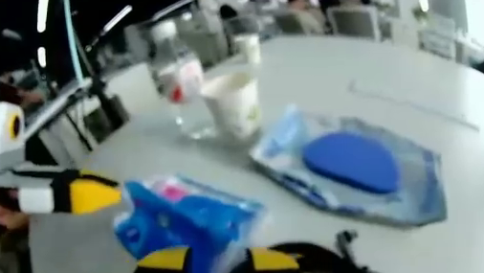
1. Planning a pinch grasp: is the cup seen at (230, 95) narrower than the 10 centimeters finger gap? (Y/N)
Y
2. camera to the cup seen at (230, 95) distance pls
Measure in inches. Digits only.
7.9
